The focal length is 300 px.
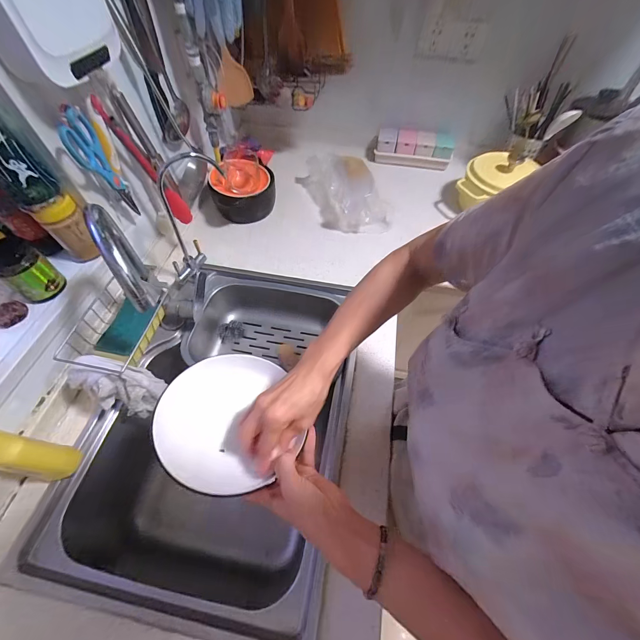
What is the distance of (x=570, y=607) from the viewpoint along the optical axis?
0.167 metres

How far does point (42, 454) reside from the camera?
0.433 meters

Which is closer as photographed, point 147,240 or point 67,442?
point 67,442

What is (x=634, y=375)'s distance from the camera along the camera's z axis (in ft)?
0.469

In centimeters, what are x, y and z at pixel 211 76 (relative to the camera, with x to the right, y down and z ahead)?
(-28.8, -64.8, 79.4)

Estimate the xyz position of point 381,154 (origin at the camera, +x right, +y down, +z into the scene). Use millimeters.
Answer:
(201, -538, 972)

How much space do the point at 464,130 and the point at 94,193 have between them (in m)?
1.187

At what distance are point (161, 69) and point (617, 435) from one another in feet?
2.933

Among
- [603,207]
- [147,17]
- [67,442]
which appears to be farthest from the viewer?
[147,17]

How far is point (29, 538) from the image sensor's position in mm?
435

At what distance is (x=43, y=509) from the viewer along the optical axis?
45.7 centimetres

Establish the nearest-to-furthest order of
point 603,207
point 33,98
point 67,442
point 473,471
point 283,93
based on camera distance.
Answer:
point 603,207
point 473,471
point 33,98
point 67,442
point 283,93

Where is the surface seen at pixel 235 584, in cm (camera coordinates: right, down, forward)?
(-15.2, 47.7, 53.9)

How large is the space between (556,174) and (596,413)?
0.172m

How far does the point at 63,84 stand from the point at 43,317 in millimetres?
362

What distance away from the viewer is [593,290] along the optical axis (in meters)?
0.179

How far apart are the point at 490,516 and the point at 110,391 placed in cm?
50.9

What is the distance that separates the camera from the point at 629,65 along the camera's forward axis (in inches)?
30.97

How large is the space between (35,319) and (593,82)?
4.616 ft

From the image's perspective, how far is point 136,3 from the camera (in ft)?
1.798

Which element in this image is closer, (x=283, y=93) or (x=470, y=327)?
(x=470, y=327)

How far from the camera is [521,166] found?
2.562 ft

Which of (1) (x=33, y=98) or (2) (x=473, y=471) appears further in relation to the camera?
(1) (x=33, y=98)
